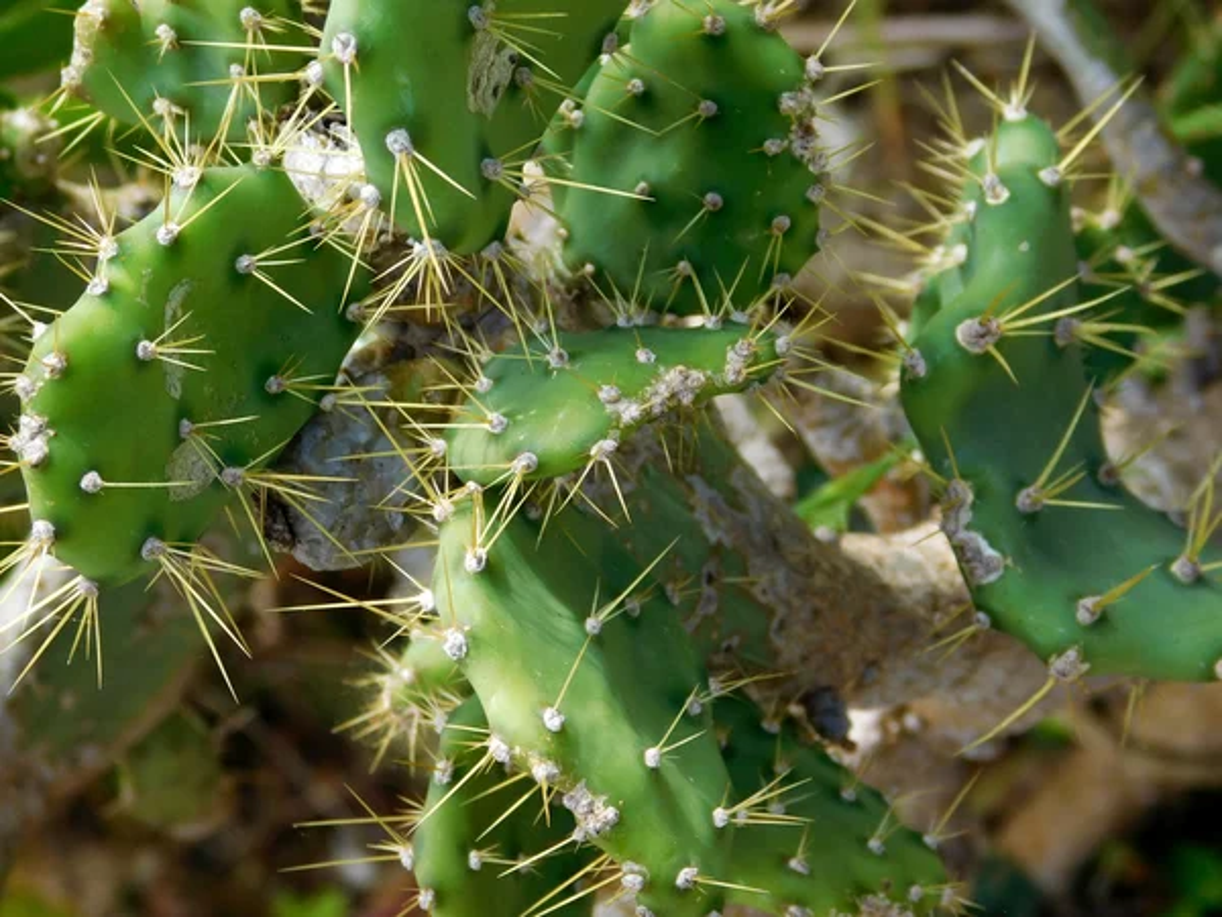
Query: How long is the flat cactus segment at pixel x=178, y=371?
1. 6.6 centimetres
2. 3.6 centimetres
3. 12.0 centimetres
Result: 3
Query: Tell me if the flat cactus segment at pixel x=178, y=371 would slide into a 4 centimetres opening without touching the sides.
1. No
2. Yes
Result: 1
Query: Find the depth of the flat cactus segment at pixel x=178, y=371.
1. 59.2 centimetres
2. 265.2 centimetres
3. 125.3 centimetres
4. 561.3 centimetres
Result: 1
